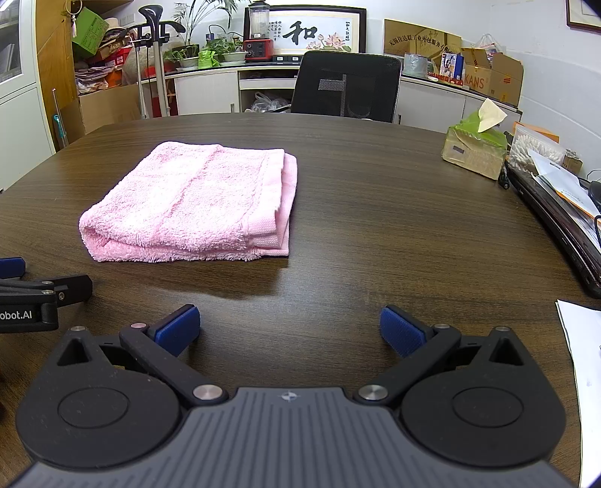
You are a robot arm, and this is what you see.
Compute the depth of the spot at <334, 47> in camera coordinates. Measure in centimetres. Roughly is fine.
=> around 155 cm
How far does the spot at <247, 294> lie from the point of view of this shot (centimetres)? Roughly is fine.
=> around 17 cm
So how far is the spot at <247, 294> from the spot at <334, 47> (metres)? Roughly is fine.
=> around 1.99 m
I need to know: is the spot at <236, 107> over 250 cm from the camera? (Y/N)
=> N
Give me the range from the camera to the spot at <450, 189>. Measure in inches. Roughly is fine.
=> around 11 in
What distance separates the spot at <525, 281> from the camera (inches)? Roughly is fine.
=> around 7 in
